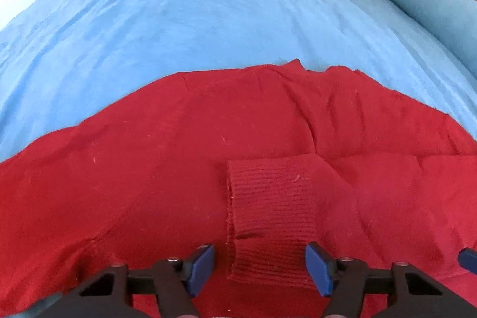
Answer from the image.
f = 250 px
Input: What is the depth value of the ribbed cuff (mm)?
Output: 161 millimeters
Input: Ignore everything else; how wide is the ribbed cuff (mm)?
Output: 58 millimeters
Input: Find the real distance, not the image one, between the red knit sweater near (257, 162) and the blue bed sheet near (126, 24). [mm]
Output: 328 millimeters
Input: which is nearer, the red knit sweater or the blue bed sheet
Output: The red knit sweater
